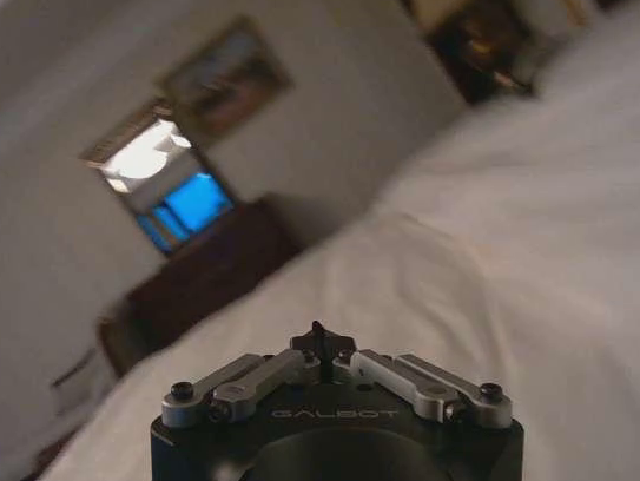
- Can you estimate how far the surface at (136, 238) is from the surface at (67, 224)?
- Taking depth into account, the surface at (67, 224) and the surface at (136, 238) are 0.52m apart.
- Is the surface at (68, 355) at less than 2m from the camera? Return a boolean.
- false
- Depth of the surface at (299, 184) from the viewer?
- The camera is separated from the surface at (299, 184) by 3.40m.
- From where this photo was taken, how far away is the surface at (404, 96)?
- The distance from the camera to the surface at (404, 96) is 3.33m.
